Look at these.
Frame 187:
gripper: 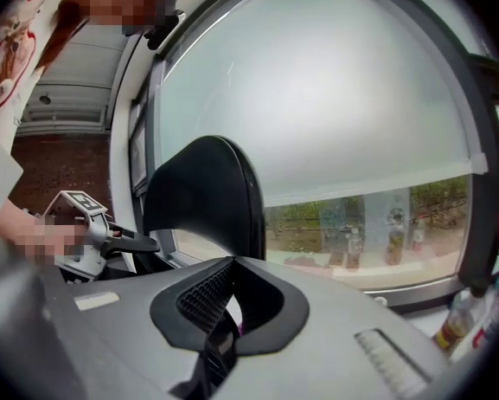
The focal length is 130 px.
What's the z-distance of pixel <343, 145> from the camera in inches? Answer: 12.3 inches
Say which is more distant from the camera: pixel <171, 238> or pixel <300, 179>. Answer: Pixel <171, 238>
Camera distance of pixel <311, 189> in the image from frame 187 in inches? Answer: 15.1 inches
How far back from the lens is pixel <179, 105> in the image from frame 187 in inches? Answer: 26.7 inches
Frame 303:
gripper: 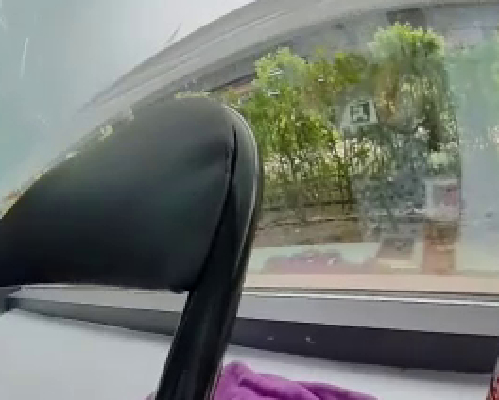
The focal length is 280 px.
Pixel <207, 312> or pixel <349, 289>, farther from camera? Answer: Pixel <349, 289>
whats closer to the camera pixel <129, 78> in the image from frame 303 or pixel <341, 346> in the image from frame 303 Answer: Pixel <341, 346> in the image from frame 303
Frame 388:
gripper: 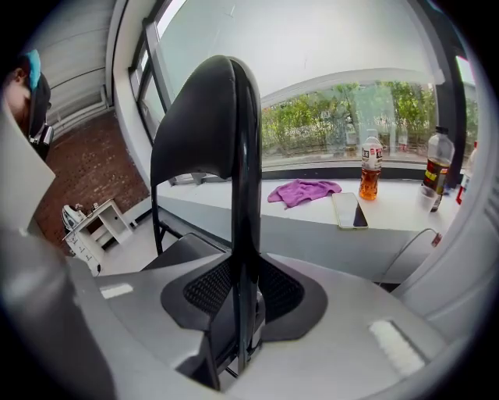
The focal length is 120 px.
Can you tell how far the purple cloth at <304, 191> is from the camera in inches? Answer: 17.0 inches
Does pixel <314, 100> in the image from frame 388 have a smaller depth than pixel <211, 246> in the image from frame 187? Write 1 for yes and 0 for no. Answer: 1
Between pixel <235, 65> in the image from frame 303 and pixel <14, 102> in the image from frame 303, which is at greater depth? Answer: Pixel <14, 102> in the image from frame 303
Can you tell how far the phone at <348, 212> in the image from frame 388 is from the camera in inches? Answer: 10.9 inches
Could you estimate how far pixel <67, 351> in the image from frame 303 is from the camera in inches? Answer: 16.1 inches
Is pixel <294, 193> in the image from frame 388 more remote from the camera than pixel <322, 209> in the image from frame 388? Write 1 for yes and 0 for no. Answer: 1
